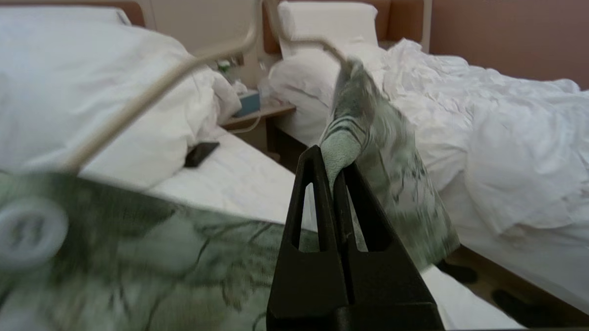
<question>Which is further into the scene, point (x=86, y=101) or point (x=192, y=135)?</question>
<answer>point (x=192, y=135)</answer>
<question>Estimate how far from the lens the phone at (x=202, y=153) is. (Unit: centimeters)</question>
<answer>100.8 centimetres</answer>
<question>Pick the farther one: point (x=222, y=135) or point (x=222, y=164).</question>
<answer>point (x=222, y=135)</answer>
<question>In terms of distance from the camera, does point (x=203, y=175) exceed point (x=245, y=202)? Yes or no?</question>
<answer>yes</answer>
